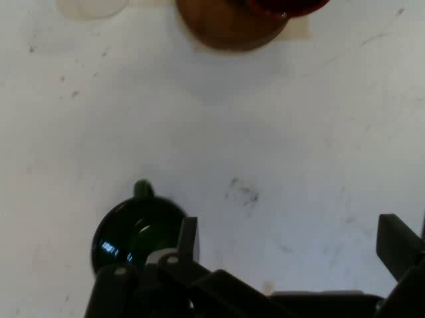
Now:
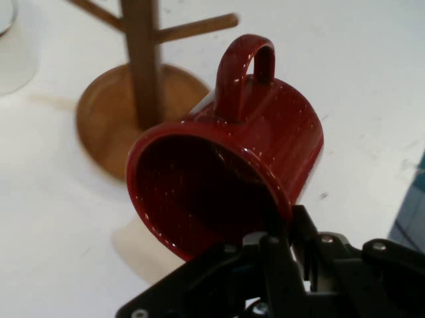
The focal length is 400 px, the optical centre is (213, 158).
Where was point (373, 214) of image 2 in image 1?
out of view
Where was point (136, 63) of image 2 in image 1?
out of view
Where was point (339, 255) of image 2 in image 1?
on the gripper
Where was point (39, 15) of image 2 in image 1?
out of view
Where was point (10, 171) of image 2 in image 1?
[147, 66]
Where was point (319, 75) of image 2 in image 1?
out of view
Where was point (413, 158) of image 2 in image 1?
out of view
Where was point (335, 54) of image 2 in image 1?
out of view
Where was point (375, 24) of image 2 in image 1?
out of view
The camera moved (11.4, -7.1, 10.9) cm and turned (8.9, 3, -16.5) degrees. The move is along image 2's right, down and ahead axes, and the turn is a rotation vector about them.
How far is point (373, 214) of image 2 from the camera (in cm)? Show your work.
Same point in image 1: out of view, so can't triangulate
Estimated depth ≈ 39.8 cm
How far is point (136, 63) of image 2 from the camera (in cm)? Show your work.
Same point in image 1: out of view, so can't triangulate
Estimated depth ≈ 32.6 cm
